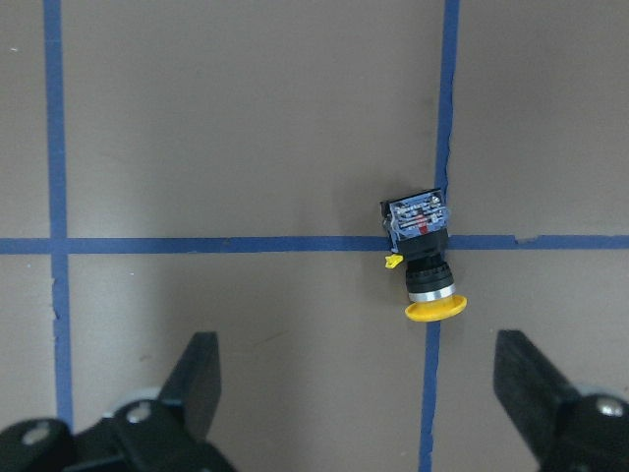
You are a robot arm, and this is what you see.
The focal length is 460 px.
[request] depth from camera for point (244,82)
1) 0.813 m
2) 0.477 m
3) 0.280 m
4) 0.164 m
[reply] 3)
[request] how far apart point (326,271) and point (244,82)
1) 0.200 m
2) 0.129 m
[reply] 2)
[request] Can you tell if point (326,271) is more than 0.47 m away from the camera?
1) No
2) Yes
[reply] 1)
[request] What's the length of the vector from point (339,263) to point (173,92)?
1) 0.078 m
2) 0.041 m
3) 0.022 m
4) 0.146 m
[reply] 4)
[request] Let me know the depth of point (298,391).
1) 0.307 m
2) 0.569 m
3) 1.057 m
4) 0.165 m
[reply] 1)
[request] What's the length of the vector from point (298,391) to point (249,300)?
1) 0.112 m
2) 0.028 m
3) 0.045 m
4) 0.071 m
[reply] 4)
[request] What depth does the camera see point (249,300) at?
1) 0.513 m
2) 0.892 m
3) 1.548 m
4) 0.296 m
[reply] 4)
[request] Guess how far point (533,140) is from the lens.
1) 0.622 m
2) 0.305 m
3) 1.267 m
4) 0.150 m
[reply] 2)
